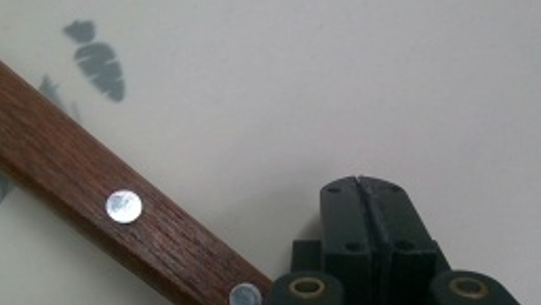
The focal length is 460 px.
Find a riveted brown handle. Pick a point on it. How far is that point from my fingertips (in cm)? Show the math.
Where the fingertips would meet: at (352, 218), depth ≈ 11.2 cm
Riveted brown handle: at (64, 169), depth ≈ 8.6 cm
Ahead = object depth − fingertip depth = 8.6 − 11.2 = -2.6 cm
Right of the fingertips ≈ -5.7 cm
Down from the fingertips ≈ -1.0 cm
Straight-line distance = √(ahead² + right² + down²) = √((-2.6)² + (-5.7)² + (-1.0)²) = 6.3 cm
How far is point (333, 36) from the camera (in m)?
0.128
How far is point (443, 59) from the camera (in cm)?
14.3
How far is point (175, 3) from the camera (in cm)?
11.2
